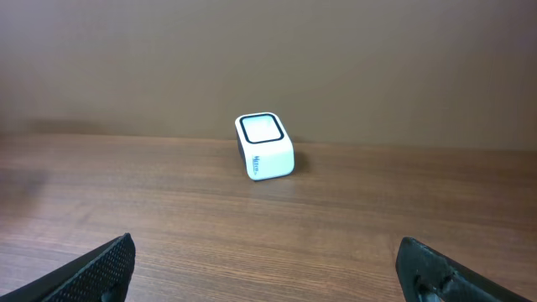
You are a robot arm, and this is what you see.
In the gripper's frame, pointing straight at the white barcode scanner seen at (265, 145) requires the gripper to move down.
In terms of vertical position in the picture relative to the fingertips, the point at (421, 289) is further down.
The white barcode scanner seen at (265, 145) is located 0.391 metres from the end effector's fingertips.
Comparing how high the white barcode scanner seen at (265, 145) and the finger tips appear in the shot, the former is higher.
